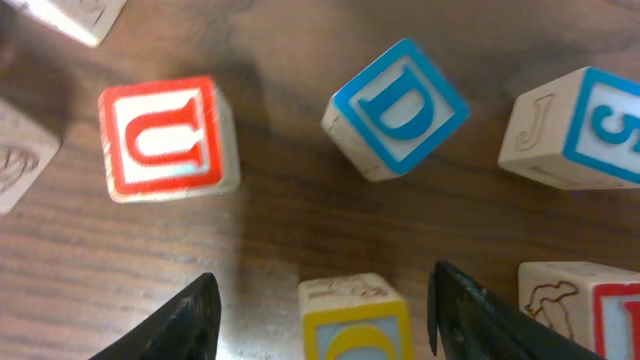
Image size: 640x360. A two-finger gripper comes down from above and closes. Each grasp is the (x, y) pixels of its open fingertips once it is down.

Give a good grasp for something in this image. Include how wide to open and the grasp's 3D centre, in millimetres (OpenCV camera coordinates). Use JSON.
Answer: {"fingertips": [[279, 60], [477, 183]], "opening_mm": 83, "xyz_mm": [23, -20, 115]}

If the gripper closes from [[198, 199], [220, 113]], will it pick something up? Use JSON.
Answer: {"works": false, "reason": "too_narrow"}

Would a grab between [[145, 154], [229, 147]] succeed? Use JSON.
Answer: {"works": false, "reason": "too_narrow"}

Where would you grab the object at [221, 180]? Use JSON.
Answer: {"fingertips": [[103, 162], [268, 139]]}

